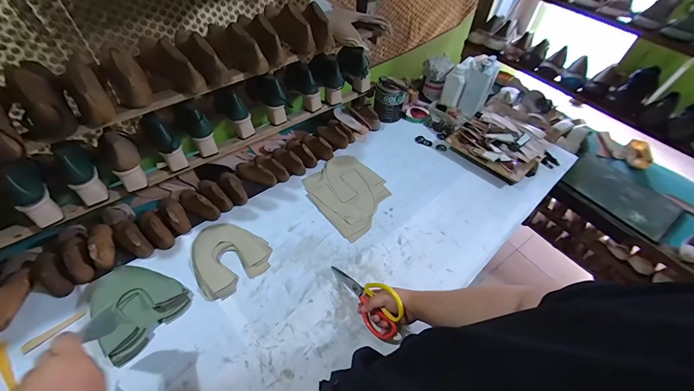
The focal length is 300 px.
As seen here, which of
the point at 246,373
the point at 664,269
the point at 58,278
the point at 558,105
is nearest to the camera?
the point at 246,373

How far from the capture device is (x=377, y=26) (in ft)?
3.057

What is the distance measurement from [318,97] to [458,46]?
45.36 inches

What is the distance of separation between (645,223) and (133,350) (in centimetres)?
154.2

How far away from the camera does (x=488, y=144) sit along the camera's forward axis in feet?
3.225

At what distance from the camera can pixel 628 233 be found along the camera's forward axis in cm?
107.4

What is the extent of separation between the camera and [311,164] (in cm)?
95.3

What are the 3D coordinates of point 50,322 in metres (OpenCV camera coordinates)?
(-0.634, 0.271, 0.649)

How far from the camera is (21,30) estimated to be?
27.82 inches

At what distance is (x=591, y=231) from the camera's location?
1.259m

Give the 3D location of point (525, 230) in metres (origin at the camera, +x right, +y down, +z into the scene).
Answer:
(0.921, 0.178, 1.563)

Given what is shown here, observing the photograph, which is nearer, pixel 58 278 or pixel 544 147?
pixel 58 278

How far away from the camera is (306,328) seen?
2.165 ft

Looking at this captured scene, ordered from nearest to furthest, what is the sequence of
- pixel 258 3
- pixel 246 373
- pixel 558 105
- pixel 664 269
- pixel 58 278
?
1. pixel 246 373
2. pixel 58 278
3. pixel 258 3
4. pixel 664 269
5. pixel 558 105

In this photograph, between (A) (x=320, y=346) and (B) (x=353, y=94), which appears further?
(B) (x=353, y=94)

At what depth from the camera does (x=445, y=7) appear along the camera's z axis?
165.2 cm

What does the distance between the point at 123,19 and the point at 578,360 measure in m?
1.132

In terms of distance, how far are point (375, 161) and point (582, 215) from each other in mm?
832

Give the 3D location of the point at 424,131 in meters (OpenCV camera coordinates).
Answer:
(0.281, -0.232, 1.100)

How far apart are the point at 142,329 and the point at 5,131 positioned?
0.436 metres

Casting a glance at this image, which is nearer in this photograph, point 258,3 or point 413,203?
point 413,203

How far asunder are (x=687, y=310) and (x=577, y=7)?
1.104m

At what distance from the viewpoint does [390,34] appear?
1458 millimetres
